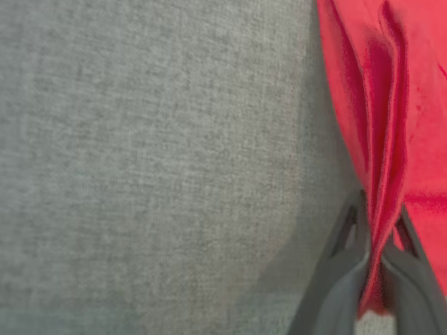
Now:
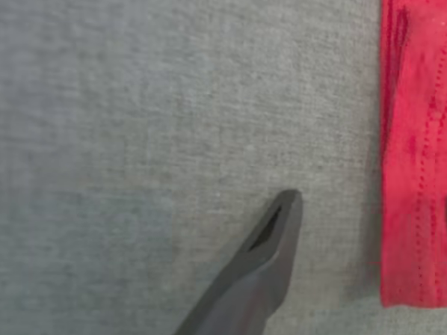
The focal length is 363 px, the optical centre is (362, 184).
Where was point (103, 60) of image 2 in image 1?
[127, 260]
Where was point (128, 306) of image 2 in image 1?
out of view
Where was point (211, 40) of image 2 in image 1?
[221, 229]
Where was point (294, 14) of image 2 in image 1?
[292, 195]
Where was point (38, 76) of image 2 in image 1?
[70, 283]
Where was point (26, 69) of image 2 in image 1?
[60, 278]
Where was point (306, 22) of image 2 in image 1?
[301, 200]
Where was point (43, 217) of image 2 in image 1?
out of view
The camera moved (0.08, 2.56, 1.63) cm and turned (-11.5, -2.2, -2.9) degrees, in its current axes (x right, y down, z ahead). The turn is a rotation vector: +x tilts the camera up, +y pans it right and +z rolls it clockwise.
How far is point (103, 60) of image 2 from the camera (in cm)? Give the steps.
Same point in image 1: (127, 260)
Lens distortion: too large to triangulate
Estimated depth ≈ 7.9 cm
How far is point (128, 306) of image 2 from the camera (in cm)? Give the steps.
Same point in image 1: out of view, so can't triangulate
Estimated depth ≈ 8.7 cm
